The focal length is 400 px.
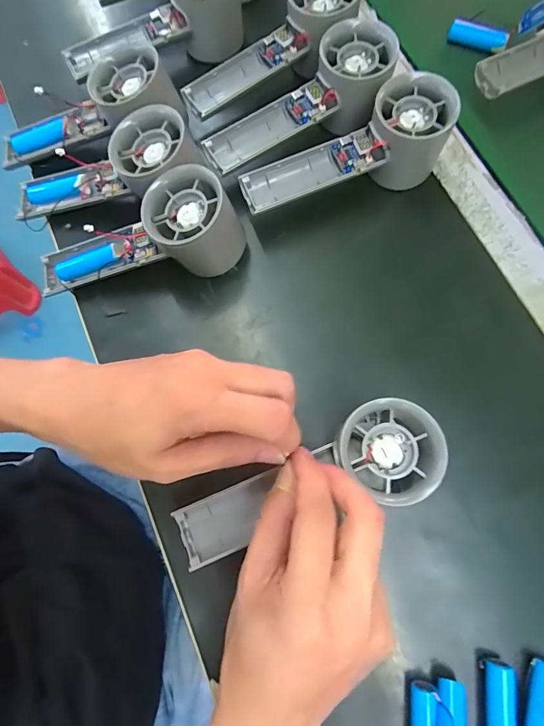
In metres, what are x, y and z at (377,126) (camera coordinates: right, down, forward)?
(0.077, -0.172, 0.288)

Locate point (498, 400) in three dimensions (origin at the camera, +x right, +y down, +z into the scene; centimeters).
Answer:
(16.2, 2.7, 28.3)

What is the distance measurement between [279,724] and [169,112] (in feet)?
1.183

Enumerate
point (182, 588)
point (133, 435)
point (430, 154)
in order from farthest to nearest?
1. point (430, 154)
2. point (182, 588)
3. point (133, 435)

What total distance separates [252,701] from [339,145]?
0.344 meters

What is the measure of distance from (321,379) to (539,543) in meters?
0.175

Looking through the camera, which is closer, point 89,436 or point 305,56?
point 89,436

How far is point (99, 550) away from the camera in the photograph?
14.65 inches

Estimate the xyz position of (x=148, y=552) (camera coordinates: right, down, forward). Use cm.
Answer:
(-13.3, 20.3, 42.4)

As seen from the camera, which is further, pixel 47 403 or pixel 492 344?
pixel 492 344

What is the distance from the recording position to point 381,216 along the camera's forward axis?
0.327 m

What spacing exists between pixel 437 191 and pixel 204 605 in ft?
1.159

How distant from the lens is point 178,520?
237mm

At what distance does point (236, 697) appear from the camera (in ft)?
0.596

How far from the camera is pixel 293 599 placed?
0.168 m

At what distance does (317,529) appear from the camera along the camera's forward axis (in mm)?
180

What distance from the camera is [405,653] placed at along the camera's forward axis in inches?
9.43

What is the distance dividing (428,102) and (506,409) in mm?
227

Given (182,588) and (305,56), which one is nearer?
(182,588)

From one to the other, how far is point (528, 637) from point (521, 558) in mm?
43

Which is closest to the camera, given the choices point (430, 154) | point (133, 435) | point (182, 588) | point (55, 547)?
point (133, 435)

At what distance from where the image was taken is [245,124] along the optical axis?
31.0cm

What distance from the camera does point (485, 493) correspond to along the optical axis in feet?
0.890
